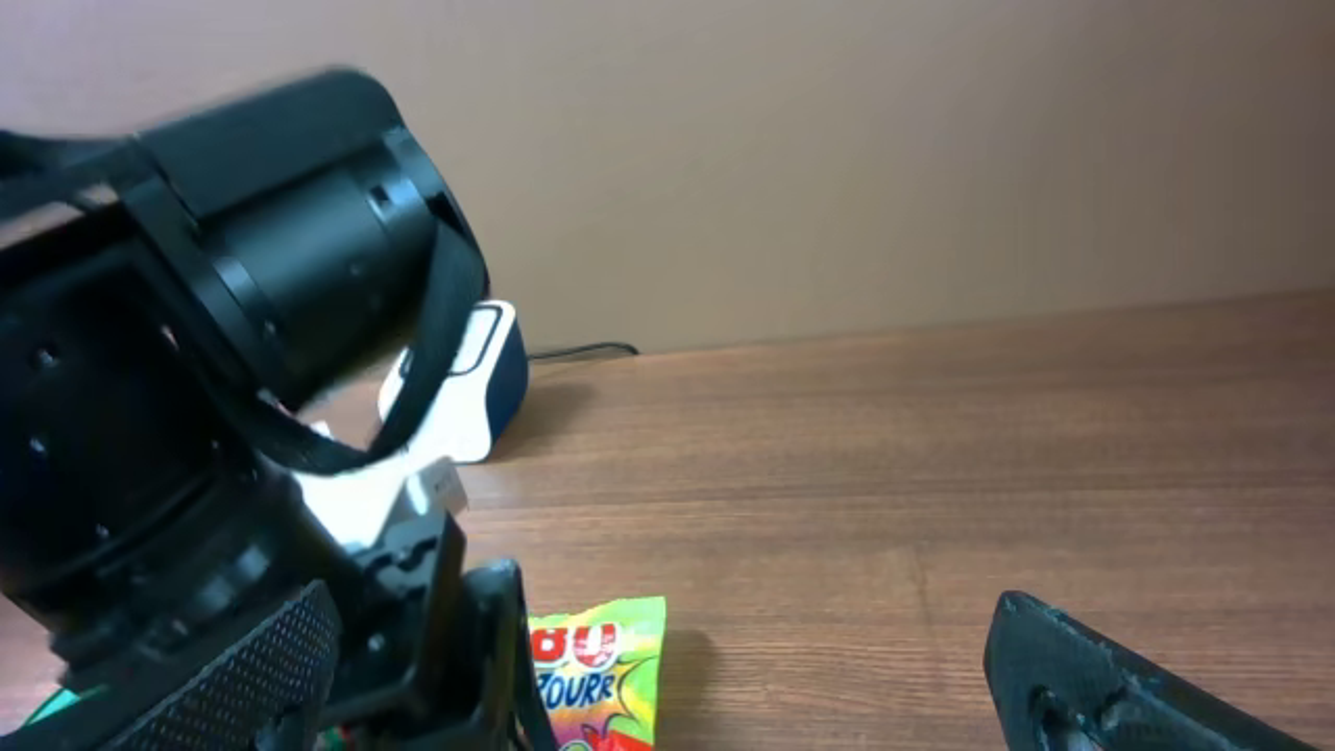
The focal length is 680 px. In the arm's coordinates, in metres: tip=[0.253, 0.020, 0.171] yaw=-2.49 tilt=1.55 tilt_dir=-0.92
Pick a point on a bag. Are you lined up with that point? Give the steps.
Bag: at (608, 647)
Spot straight below the gripper: below the picture
Offset right in the picture ≈ -0.048 m
Offset up in the picture ≈ 0.148 m
Picture right, in the arm's axes = (cos(yaw), sin(yaw)) = (cos(-2.49), sin(-2.49)) = (-0.795, -0.606)
Picture up, in the arm's axes = (-sin(yaw), cos(yaw)) = (0.606, -0.795)
Move = offset right * picture right + offset up * picture up = -0.048 * (-0.795, -0.606) + 0.148 * (0.606, -0.795) = (0.128, -0.089) m
Goal = tip + move = (0.253, 0.020) + (0.128, -0.089) = (0.381, -0.069) m
Distance to move = sqrt(0.128^2 + (-0.089)^2) = 0.156 m
Lined up (within 0.02 m)? 0.156 >= 0.02, so no
